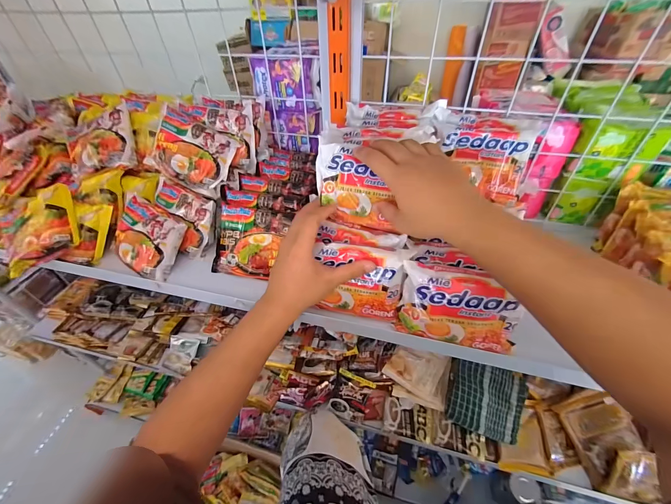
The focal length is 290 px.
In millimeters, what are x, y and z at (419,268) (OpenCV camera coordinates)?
(95, 18, 326)

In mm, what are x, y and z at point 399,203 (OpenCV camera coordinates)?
(68, -52, 308)

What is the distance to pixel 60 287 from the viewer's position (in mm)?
1048

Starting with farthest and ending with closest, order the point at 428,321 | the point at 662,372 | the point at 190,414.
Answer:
the point at 428,321
the point at 190,414
the point at 662,372

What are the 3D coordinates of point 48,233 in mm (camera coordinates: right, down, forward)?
(-425, -27, 429)

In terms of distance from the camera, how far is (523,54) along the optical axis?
157.0 cm

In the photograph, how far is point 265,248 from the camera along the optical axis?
42.5cm

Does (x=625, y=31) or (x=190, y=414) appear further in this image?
(x=625, y=31)

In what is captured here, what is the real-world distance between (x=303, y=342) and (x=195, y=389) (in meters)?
0.384

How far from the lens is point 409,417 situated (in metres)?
0.629

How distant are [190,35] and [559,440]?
1.034m

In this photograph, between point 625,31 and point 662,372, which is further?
point 625,31

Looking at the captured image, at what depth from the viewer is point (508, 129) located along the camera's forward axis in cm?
41.7

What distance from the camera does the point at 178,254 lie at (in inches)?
18.33

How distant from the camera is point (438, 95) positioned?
2.004 m

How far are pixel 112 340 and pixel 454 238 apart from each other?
90.9 cm

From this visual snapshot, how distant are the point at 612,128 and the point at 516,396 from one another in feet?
1.651

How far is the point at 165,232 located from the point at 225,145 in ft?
0.558

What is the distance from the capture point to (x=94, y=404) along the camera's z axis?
105.1 cm

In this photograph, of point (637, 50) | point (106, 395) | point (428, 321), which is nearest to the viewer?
point (428, 321)

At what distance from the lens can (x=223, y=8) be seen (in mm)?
442

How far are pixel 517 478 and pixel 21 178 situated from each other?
1.270 meters
